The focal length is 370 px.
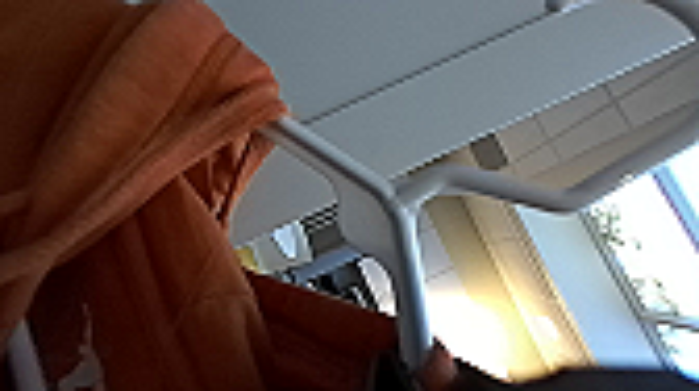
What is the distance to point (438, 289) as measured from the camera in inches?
132.24
